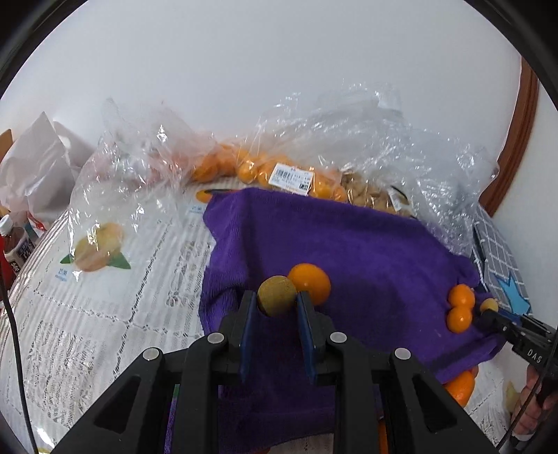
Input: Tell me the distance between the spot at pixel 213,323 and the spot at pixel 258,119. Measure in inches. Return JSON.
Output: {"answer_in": 12.7}
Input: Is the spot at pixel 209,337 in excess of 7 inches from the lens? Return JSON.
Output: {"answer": false}
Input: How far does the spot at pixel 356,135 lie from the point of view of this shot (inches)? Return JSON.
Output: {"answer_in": 12.4}
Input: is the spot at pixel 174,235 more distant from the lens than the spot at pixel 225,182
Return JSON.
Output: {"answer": false}
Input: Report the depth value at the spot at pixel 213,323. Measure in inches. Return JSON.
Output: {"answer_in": 4.4}
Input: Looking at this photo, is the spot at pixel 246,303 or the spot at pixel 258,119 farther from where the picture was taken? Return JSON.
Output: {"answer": "spot at pixel 258,119"}
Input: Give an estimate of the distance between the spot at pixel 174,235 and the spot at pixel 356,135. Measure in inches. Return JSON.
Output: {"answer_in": 12.6}
